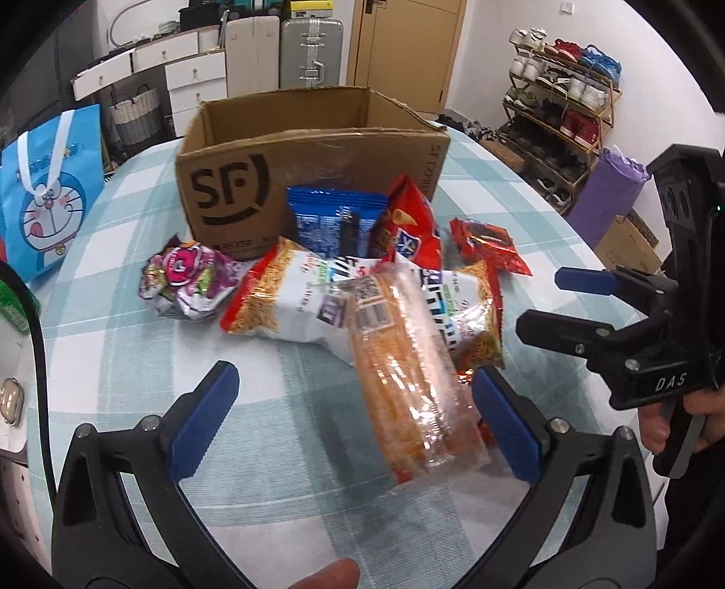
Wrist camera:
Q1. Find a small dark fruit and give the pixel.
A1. Not in view

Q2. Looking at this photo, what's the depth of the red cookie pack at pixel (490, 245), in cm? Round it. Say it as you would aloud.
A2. Twenty-two centimetres

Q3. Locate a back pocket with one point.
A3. No back pocket visible

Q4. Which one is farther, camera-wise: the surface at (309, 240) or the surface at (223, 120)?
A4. The surface at (223, 120)

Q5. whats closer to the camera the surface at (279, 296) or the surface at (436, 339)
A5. The surface at (436, 339)

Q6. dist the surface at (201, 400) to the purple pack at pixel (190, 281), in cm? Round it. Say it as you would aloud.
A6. Ten centimetres

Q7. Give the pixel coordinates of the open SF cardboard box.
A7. (272, 181)

